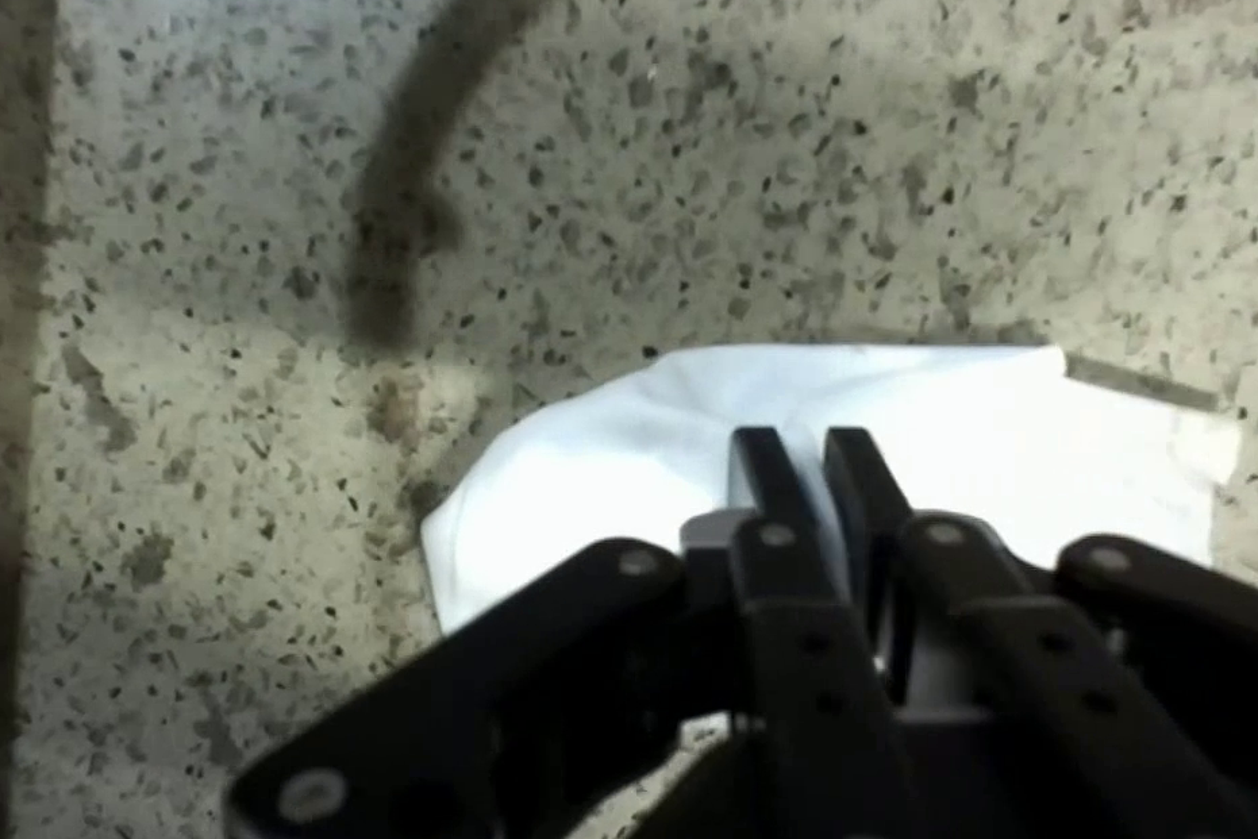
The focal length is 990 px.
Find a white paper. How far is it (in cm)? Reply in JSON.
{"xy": [599, 481], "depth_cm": 18.6}
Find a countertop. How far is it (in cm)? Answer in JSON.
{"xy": [207, 183], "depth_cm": 19.0}
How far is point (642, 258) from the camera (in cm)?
19.4
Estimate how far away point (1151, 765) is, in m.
0.079
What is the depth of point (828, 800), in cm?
7.4
